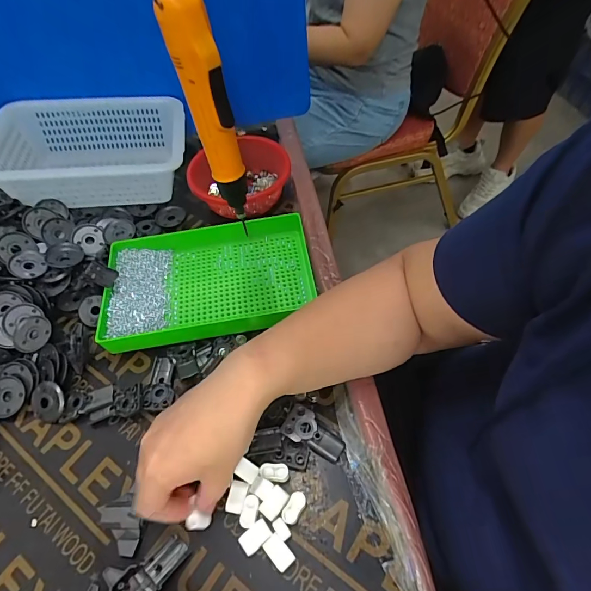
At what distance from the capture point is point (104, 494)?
1.216ft

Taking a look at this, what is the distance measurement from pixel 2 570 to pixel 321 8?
3.404ft

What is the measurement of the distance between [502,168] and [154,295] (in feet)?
4.335

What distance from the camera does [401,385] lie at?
1.597 ft

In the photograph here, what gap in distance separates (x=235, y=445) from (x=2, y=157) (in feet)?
1.929

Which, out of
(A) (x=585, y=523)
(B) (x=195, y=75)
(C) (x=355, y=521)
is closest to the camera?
(A) (x=585, y=523)

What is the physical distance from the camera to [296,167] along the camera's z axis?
0.611 metres

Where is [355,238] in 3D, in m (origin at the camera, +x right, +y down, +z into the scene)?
(0.213, -0.201, 1.386)

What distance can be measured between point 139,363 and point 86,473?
11.9 centimetres

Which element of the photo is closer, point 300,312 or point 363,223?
point 300,312

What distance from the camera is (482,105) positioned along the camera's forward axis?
1084 mm

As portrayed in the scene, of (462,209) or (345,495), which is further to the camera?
(462,209)

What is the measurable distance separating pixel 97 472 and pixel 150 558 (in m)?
0.100

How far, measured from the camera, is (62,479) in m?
0.381

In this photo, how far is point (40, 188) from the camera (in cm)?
51.9

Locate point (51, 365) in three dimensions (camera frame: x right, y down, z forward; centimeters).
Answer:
(-26.8, 7.7, 43.0)

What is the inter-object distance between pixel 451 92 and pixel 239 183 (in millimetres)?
889

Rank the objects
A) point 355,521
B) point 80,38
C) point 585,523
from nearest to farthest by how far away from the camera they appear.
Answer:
1. point 585,523
2. point 355,521
3. point 80,38

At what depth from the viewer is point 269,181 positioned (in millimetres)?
589

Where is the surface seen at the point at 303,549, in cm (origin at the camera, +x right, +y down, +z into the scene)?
(0.7, 21.4, 33.1)

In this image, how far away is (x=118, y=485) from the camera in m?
0.375

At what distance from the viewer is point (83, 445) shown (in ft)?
1.303

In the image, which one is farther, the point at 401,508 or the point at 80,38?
the point at 80,38
